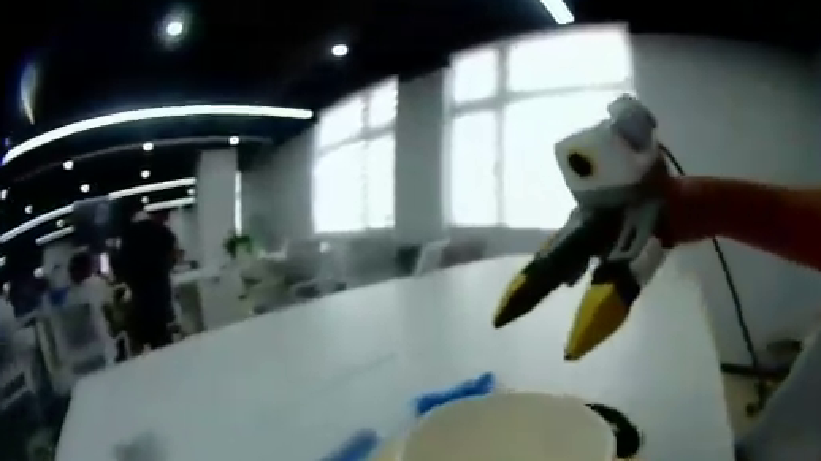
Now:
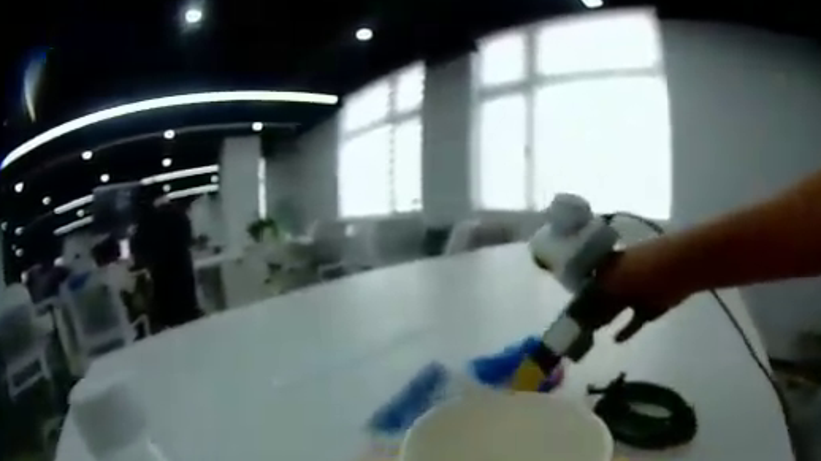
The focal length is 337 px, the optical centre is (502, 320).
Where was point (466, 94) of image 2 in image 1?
[438, 110]
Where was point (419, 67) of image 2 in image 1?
[392, 82]
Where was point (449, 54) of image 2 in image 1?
[422, 70]
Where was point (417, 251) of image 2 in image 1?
[389, 269]
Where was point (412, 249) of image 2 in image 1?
[385, 267]
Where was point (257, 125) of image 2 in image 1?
[234, 139]
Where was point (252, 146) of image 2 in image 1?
[229, 160]
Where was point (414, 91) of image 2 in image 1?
[387, 106]
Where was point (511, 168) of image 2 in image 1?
[482, 184]
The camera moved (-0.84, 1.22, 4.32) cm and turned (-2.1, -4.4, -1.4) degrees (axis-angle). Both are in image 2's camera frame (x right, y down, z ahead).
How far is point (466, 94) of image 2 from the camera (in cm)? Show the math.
In image 1: (438, 110)
Lens distortion: too large to triangulate
Depth ~ 265.5 cm
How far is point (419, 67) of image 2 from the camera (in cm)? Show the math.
In image 1: (392, 82)
Lens distortion: too large to triangulate
Depth ~ 283.9 cm
